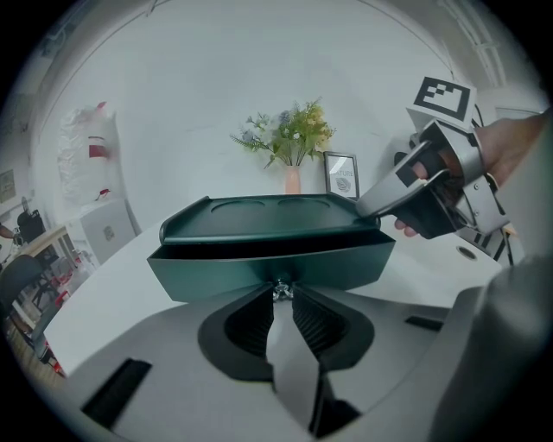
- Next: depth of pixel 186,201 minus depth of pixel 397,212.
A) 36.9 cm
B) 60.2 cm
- A
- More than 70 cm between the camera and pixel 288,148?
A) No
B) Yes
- A
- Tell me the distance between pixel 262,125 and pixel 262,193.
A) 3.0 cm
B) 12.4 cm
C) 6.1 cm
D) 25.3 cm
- D
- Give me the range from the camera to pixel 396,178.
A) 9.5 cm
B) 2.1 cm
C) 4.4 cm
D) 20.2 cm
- A
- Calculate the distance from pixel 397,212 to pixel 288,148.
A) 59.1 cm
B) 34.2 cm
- B
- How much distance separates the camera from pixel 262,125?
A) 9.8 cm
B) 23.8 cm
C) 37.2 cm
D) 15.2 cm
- C
